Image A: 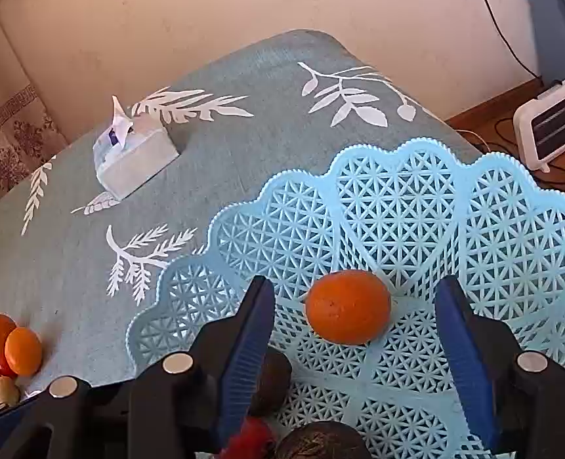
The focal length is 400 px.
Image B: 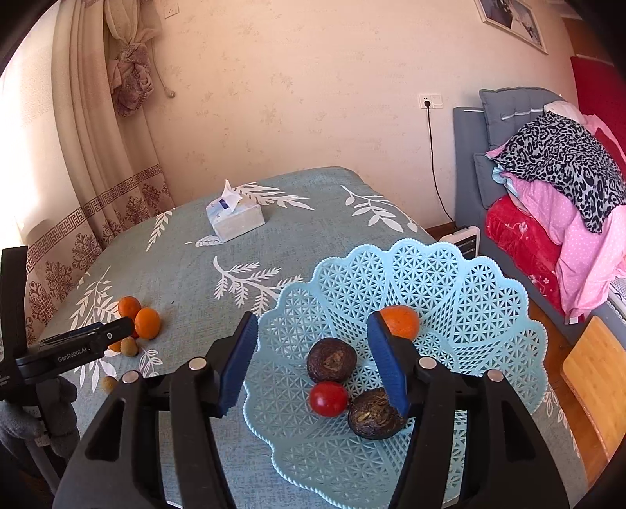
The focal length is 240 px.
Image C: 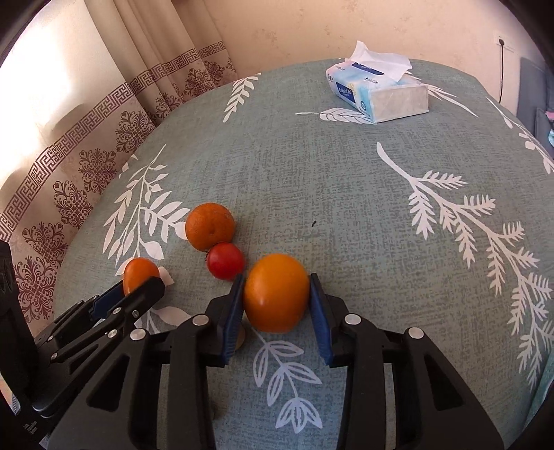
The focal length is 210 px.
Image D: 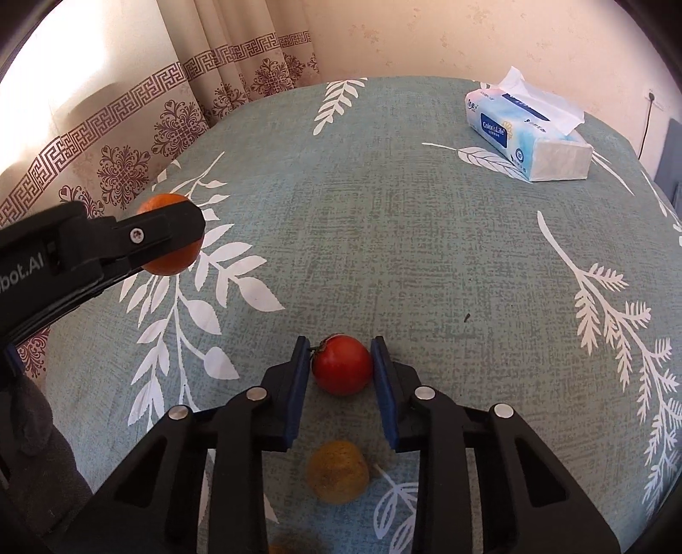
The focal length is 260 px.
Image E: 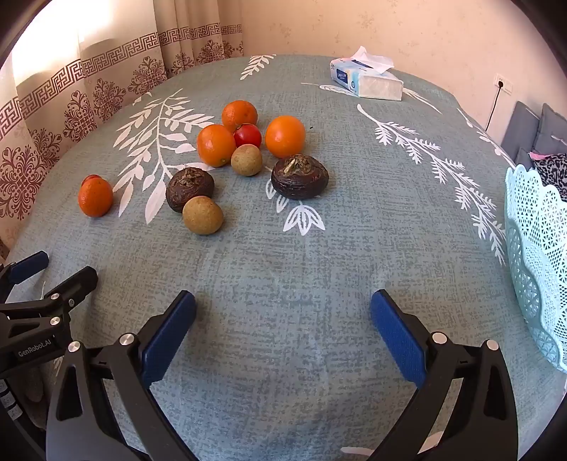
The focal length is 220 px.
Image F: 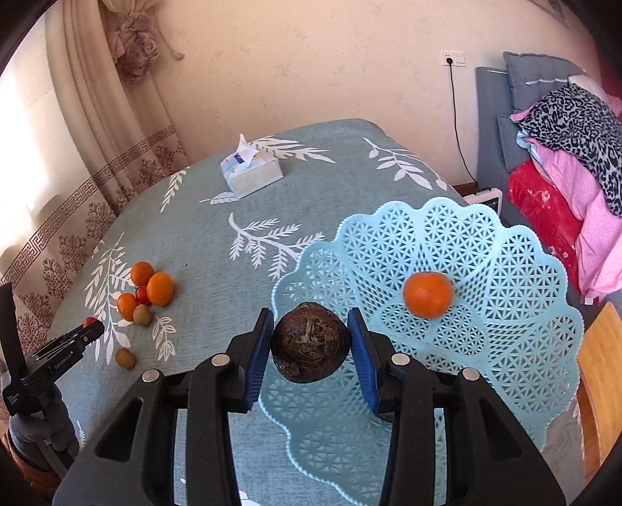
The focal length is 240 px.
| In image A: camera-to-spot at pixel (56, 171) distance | 23.1 inches |
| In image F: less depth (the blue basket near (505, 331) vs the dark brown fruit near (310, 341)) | The dark brown fruit |
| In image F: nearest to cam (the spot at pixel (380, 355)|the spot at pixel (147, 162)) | The spot at pixel (380, 355) |
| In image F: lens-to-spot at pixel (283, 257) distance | 10.5 inches |
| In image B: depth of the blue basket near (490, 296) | 6.1 inches |
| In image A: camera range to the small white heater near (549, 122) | 40.0 inches |
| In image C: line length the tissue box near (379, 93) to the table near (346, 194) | 5.0 inches |
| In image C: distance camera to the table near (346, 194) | 6.3 inches |
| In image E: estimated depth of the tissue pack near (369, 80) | 10.2 inches |
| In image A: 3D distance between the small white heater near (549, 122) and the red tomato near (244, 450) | 50.0 inches |
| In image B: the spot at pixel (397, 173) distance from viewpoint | 49.6 inches |
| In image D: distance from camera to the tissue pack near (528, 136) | 5.7 inches |
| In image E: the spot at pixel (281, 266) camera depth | 4.9 inches |
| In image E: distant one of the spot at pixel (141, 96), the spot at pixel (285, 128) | The spot at pixel (141, 96) |
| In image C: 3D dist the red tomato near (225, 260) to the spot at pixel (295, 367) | 3.2 inches |
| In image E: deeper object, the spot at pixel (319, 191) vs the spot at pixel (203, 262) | The spot at pixel (319, 191) |
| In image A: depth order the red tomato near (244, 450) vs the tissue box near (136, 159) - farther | The tissue box |
